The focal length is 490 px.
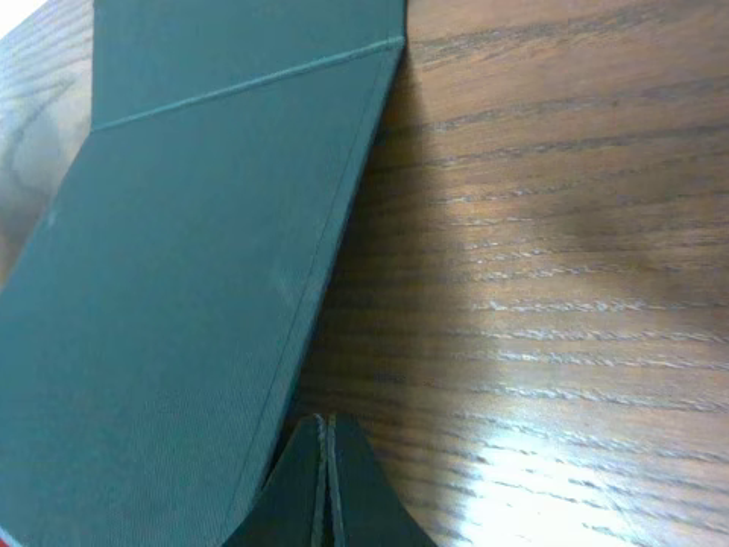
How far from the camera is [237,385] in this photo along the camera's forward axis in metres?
0.127

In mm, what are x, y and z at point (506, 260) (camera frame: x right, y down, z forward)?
(40, -4, 145)

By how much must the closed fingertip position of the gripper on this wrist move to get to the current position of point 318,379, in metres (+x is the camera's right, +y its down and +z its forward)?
(-0.009, 0.005, 0.087)

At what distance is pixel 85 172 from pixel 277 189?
14.5 cm

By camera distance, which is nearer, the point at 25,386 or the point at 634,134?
the point at 634,134

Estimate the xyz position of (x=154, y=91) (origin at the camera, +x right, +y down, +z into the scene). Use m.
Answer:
(-0.103, -0.089, 0.232)

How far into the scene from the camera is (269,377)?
0.404ft

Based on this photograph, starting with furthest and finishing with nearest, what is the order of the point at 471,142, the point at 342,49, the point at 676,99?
the point at 342,49 > the point at 471,142 > the point at 676,99

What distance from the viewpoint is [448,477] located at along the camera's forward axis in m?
0.154

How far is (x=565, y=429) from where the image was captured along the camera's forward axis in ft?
0.447

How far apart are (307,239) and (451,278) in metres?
0.046

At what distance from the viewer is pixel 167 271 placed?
16.5 centimetres

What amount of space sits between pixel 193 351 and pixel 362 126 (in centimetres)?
8.4

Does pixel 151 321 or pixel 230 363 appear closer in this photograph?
pixel 230 363

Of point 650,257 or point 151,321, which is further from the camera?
point 151,321

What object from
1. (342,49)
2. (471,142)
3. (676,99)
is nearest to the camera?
(676,99)

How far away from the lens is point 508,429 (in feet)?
0.474

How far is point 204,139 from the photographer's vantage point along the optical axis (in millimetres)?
194

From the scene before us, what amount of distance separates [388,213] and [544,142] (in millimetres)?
52

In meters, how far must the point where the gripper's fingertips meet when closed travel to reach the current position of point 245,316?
0.054

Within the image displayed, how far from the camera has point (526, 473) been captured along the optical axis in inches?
5.57

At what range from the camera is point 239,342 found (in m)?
0.134

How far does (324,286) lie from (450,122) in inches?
2.62

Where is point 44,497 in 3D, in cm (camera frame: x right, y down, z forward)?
(-9.8, 6.9, 14.2)

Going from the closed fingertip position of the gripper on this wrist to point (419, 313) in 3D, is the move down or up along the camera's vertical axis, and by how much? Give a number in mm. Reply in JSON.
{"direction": "up", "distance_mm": 22}

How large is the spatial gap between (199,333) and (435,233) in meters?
0.078

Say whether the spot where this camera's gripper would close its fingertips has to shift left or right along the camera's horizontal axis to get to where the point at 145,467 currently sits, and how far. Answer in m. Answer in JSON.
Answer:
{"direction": "left", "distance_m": 0.051}
